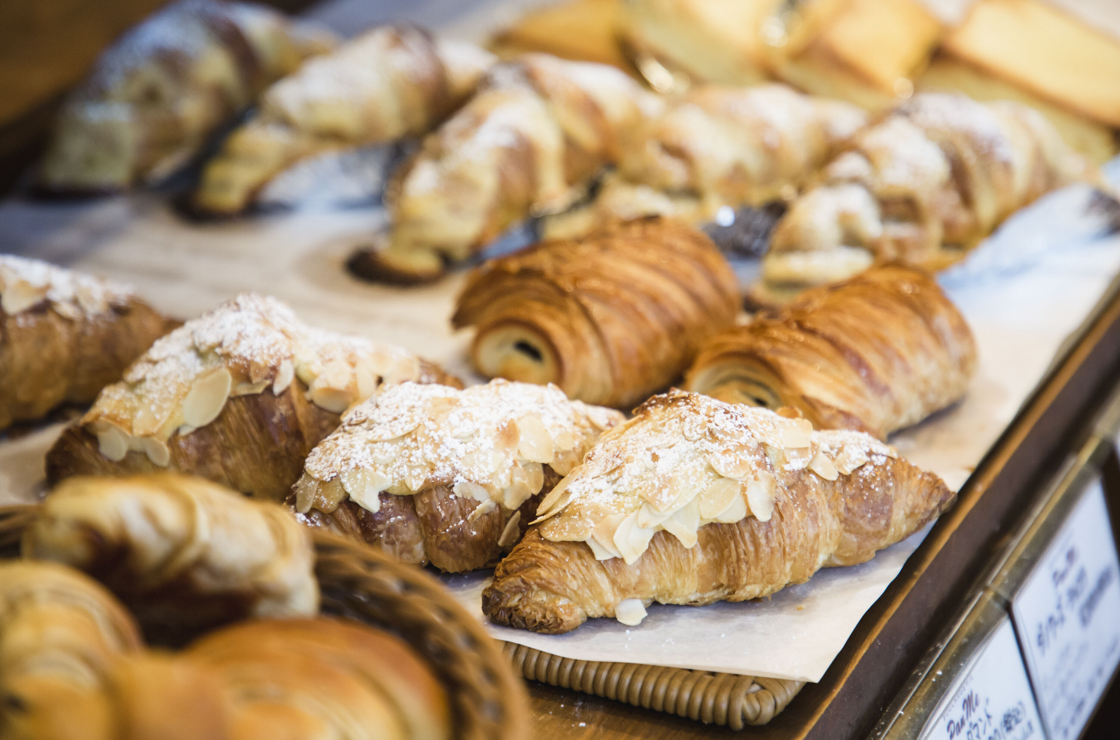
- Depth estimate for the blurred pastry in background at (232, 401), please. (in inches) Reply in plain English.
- The camera sees the blurred pastry in background at (232, 401) at a depth of 21.5 in.
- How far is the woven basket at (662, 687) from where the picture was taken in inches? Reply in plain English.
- From where the picture was taken, the woven basket at (662, 687) is about 18.2 in away.
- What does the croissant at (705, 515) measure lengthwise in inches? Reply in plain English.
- The true length of the croissant at (705, 515), not its pixel size, is 5.8 in.
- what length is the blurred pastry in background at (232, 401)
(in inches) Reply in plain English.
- Along its longest axis, the blurred pastry in background at (232, 401) measures 5.9 in.
